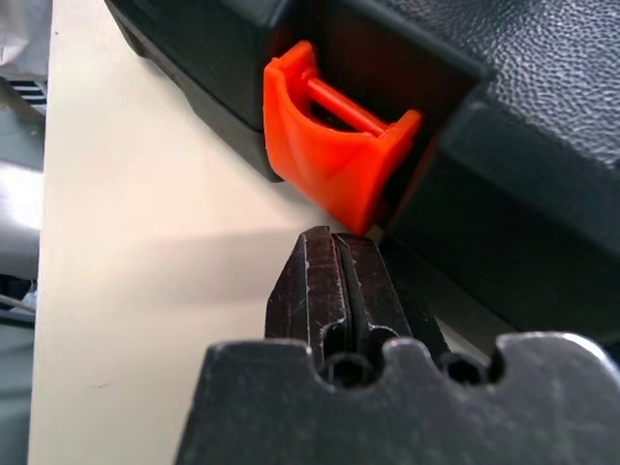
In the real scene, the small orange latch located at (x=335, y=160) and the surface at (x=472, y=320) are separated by 4 centimeters, point to point.
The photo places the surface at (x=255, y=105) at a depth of 8 centimeters.
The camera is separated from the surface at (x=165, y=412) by 9 centimeters.
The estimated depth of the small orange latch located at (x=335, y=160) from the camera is 7 centimeters.
